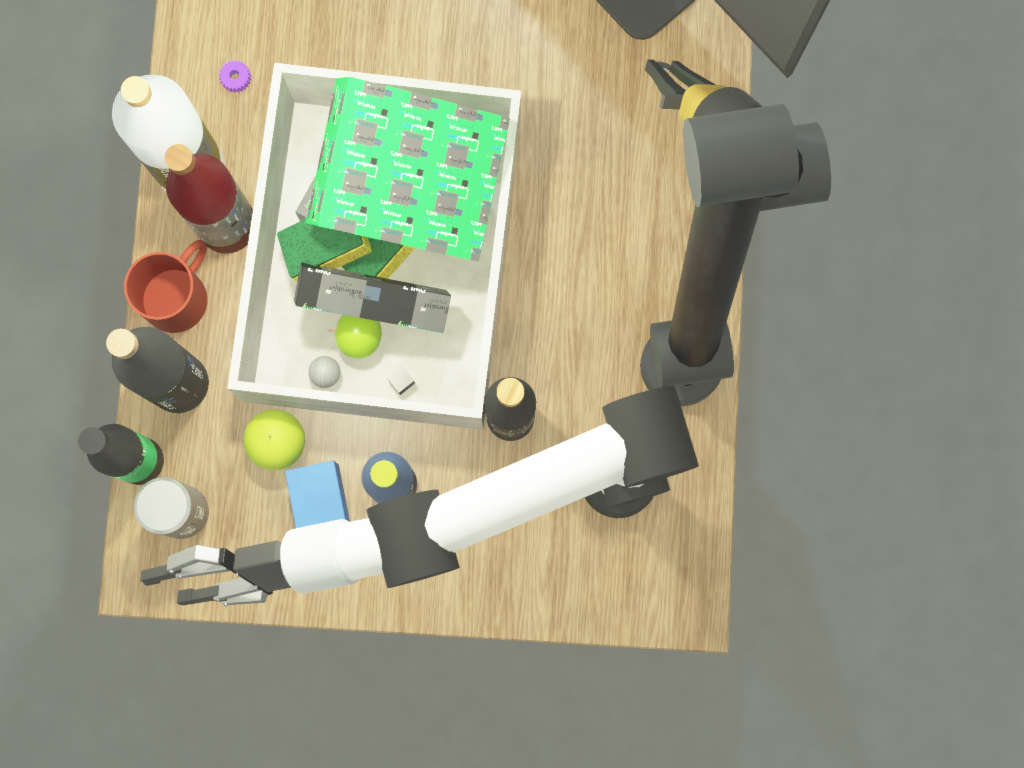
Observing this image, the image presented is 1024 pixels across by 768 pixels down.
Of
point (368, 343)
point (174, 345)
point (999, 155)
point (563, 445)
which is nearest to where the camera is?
point (563, 445)

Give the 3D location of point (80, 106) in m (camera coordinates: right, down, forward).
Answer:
(-0.763, -0.491, 2.852)

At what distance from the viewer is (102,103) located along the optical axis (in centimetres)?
285.3

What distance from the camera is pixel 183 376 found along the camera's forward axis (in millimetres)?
1870

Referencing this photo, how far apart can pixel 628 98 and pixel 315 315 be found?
48.7cm

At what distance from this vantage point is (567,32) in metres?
2.08

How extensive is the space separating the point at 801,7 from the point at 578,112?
0.37m

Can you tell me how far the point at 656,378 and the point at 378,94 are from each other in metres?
0.48

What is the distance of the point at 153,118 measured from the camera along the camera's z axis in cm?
178.2

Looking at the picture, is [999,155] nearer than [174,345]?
No

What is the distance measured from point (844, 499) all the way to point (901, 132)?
2.159 feet

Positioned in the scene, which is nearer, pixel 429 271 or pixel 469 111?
pixel 469 111

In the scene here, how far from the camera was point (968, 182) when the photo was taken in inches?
111.52

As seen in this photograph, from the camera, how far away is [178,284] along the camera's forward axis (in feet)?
6.65

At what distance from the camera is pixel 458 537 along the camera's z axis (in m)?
1.52

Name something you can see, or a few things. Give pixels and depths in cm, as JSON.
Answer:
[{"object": "gear", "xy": [231, 71], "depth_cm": 205.9}, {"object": "box", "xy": [407, 168], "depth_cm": 186.6}]

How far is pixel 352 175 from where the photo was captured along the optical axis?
184.4 cm

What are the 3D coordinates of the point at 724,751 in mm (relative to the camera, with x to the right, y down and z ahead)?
(355, 613, 2693)
